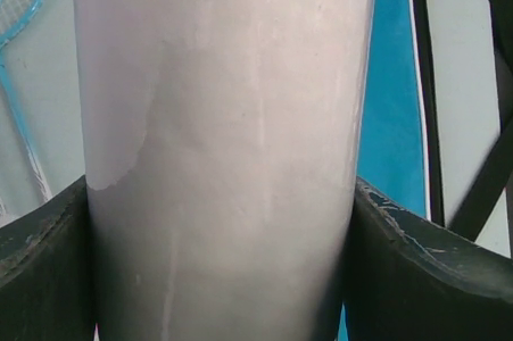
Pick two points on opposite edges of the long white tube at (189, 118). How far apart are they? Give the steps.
True size ≈ 5.5 cm
Edges: (83, 118), (358, 118)
Size in pixels = 358 − 83 = 275 px
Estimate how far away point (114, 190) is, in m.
0.10
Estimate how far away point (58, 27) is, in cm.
46.4
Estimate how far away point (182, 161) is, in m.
0.09
